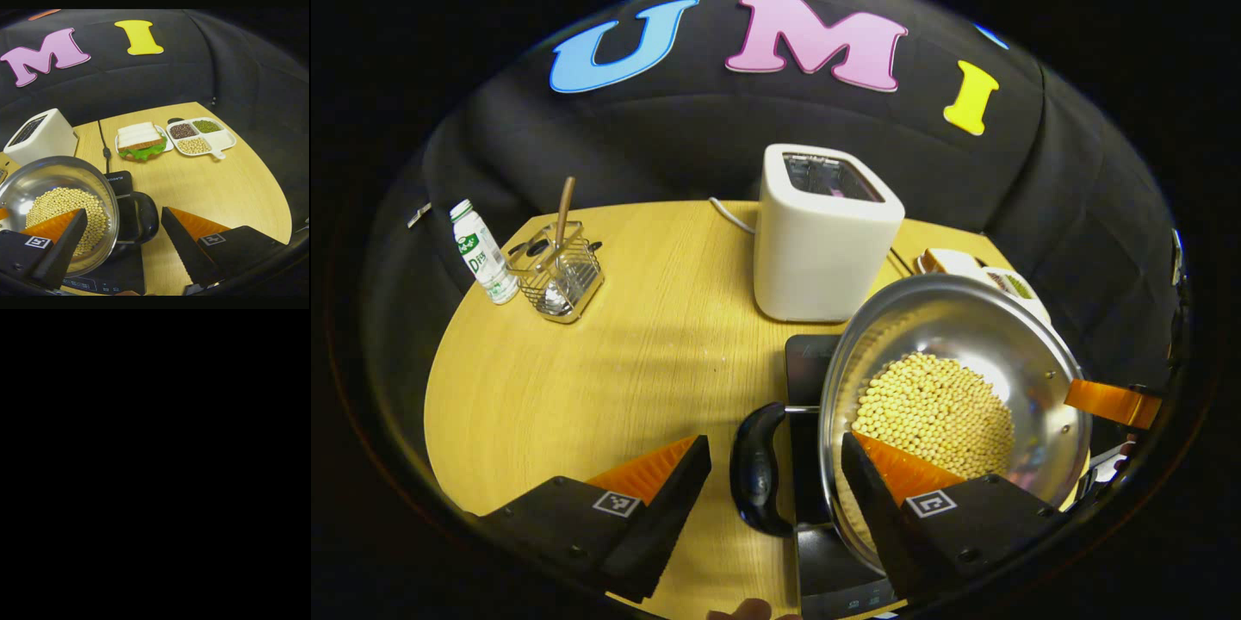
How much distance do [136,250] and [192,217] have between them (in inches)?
3.93

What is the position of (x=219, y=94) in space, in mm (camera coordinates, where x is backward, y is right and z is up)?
(-661, 401, 385)

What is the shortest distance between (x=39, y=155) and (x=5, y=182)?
107 millimetres

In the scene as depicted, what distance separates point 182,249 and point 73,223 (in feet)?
0.306

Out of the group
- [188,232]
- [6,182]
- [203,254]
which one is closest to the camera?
[203,254]

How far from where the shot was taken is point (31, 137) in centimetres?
20.1

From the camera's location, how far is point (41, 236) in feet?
0.186

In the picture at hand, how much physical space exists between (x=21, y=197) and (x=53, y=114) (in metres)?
0.244

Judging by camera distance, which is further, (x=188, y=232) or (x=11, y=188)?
(x=11, y=188)

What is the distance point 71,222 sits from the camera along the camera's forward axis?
3.58 inches

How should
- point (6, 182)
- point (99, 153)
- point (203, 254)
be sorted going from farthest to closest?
point (99, 153) > point (6, 182) > point (203, 254)

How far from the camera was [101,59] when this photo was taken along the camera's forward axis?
0.393 m

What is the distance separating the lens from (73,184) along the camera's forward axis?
7.22 inches

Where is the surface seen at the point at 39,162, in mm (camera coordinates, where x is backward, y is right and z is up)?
(-168, -177, -11)

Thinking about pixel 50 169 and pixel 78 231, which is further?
pixel 50 169

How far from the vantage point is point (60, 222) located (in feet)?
0.285

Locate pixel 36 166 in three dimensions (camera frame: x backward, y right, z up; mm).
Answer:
(-166, -184, -19)

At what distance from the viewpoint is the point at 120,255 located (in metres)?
0.136

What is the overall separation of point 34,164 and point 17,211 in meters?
0.109

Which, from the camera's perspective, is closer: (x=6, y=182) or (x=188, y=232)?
(x=188, y=232)

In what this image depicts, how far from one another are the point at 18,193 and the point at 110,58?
579 millimetres

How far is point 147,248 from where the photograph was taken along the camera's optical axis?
0.511 ft

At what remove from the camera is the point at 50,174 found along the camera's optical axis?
17.8cm
